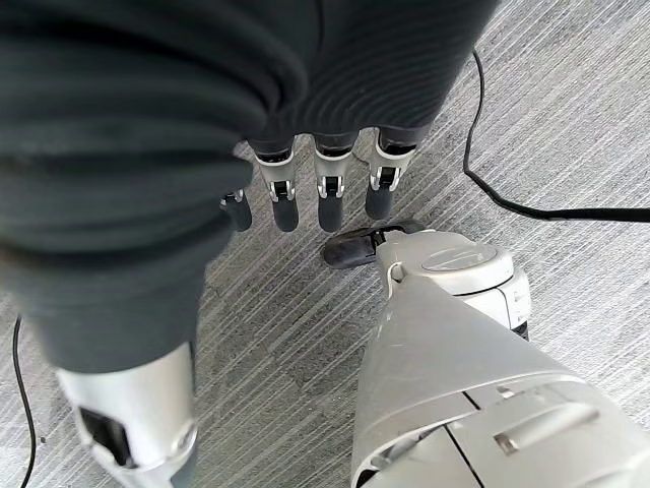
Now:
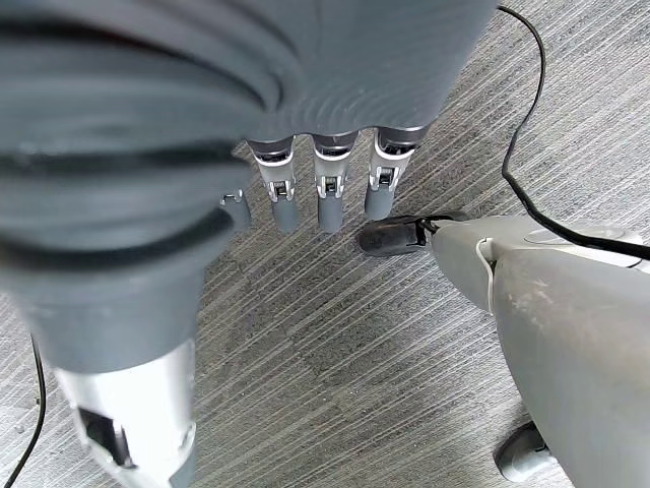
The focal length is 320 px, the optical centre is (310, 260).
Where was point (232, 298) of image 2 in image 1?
[212, 322]
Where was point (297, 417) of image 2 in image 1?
[287, 429]
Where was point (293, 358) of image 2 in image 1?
[276, 373]
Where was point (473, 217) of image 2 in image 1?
[424, 223]
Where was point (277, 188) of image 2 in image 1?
on the gripper
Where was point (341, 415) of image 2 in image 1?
[327, 422]
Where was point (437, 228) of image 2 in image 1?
[383, 242]
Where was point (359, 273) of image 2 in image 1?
[328, 286]
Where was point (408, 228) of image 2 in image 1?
[365, 240]
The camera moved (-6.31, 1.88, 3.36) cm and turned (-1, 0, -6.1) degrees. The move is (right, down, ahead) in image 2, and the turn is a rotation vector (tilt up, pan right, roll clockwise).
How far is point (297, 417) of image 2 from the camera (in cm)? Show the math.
Match in image 1: (287, 429)
Lens distortion: small
Without the rotation = (287, 429) rotated by (1, 0, 6.1) degrees = (270, 419)
Shift in x = 270 − 297 = -27 px
Pixels from centre = 270 − 310 = -40 px
Depth = (focal length × move right − pixels from centre × move ahead) ÷ shift = (320 × (-6.31) − (-40) × 3.36) ÷ (-27) = (-2019.2 − (-134.4)) ÷ (-27) = -1884.8 ÷ (-27) = 69.8 cm
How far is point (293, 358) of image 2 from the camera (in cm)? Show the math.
Match in image 1: (276, 373)
Lens distortion: small
Without the rotation = (276, 373) rotated by (1, 0, 6.1) degrees = (265, 363)
Shift in x = 265 − 293 = -28 px
Pixels from centre = 265 − 310 = -45 px
Depth = (focal length × move right − pixels from centre × move ahead) ÷ shift = (320 × (-6.31) − (-45) × 3.36) ÷ (-28) = (-2019.2 − (-151.2)) ÷ (-28) = -1868 ÷ (-28) = 66.7 cm
